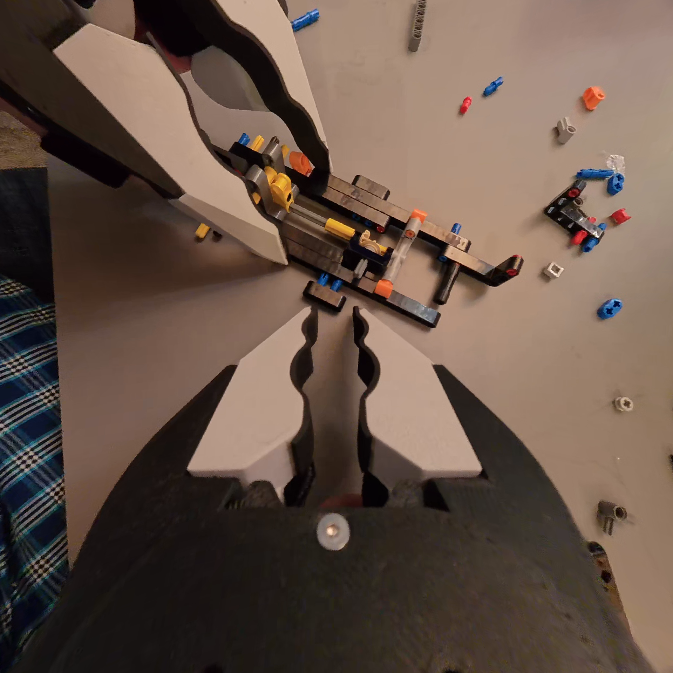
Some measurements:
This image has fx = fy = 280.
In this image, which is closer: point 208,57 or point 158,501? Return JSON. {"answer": "point 158,501"}
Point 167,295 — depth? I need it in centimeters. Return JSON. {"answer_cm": 15.1}
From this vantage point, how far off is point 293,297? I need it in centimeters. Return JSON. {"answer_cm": 15.8}
